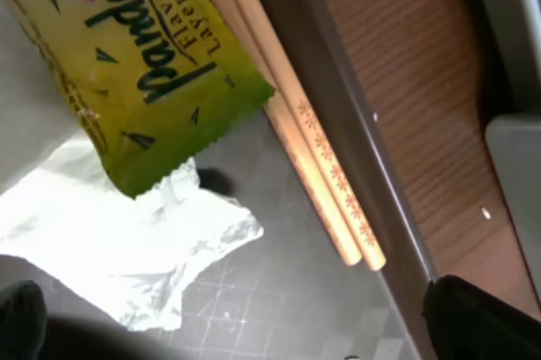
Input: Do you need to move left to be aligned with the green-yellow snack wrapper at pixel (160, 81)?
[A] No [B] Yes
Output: B
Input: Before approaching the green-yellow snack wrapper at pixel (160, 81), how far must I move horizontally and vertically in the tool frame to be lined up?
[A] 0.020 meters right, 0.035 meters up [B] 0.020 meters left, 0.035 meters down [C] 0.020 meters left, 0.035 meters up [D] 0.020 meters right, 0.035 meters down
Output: C
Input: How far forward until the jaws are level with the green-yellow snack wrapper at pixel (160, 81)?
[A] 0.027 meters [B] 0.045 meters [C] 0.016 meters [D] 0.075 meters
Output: B
